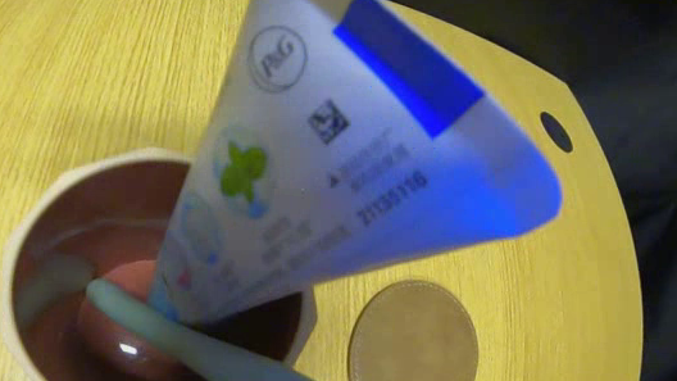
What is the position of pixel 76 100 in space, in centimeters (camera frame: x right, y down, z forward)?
(-16.8, -7.7, 23.1)

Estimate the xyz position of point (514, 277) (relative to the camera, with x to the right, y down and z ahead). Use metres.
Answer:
(0.159, 0.073, 0.327)

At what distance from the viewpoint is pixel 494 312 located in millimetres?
300

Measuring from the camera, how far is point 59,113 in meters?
0.221

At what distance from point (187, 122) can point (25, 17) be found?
0.200 meters

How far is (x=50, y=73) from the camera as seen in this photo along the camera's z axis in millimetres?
234

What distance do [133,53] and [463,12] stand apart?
0.408m

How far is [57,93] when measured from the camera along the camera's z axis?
0.228m

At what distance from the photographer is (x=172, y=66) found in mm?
278

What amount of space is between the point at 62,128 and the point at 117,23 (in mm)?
132

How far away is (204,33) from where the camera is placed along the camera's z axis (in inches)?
12.18

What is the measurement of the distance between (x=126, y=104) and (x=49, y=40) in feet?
0.352

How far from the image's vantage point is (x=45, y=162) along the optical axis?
0.202 m

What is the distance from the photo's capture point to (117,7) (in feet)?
0.962

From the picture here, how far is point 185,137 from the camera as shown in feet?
0.823

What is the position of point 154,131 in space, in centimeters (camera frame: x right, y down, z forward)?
(-11.5, -4.6, 24.3)
